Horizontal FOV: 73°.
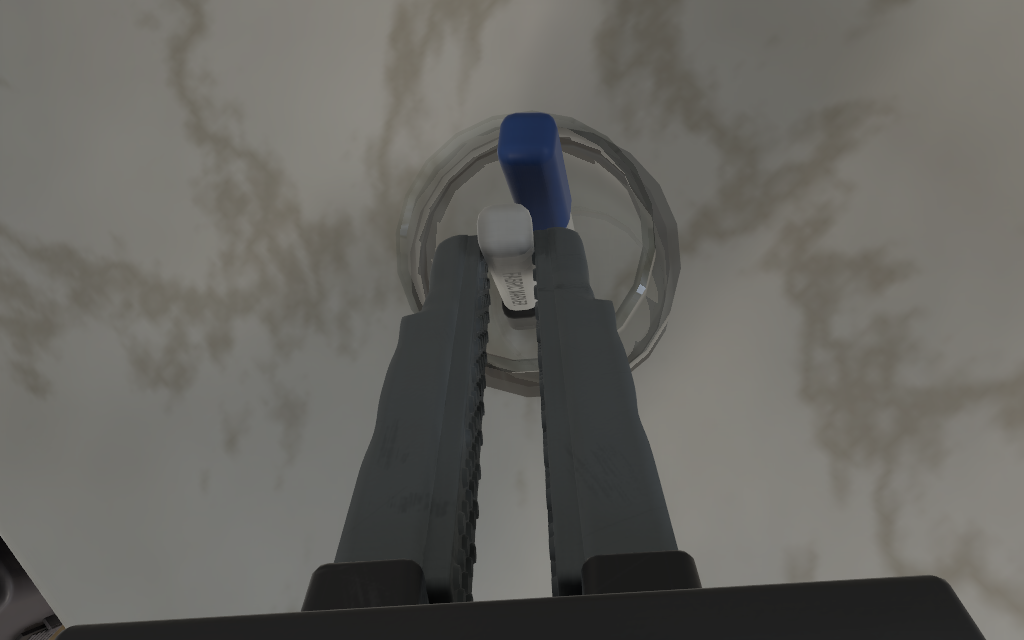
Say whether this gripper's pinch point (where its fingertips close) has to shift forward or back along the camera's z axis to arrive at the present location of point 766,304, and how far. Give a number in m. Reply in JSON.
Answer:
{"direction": "forward", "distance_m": 0.105}

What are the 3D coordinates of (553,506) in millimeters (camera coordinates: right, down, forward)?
(5, 23, 86)

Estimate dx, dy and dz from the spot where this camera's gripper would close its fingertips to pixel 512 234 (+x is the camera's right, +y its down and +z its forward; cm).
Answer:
(0.0, -0.4, -2.2)

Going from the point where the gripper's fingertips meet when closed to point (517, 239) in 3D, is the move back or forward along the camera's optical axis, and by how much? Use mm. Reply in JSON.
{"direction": "back", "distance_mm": 22}

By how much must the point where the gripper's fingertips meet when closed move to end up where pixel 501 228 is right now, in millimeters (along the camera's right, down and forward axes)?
(-2, -6, -22)

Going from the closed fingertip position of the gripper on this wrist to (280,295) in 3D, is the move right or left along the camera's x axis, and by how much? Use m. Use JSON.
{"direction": "left", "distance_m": 0.106}

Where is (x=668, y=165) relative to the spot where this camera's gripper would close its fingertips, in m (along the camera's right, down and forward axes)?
(0.065, -0.050, 0.117)

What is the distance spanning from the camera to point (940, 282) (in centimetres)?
26.0

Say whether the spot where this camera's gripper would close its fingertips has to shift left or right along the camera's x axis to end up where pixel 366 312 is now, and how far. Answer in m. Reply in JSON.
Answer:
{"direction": "left", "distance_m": 0.065}

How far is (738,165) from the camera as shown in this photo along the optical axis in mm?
279

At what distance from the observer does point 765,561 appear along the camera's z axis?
0.869 feet

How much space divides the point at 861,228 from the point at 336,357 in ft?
0.736

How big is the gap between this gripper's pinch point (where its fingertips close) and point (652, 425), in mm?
136

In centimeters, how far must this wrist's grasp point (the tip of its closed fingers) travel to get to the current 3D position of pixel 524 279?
1.0

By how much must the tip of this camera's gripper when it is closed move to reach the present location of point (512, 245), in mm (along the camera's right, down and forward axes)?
(0, -2, -22)

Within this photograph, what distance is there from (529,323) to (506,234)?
0.108 meters

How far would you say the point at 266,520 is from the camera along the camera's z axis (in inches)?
12.13

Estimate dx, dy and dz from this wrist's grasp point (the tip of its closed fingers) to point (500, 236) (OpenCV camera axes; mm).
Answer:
(-2, -4, -22)

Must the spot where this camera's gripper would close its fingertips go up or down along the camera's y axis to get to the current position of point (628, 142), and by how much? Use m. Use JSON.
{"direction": "up", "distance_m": 0.061}
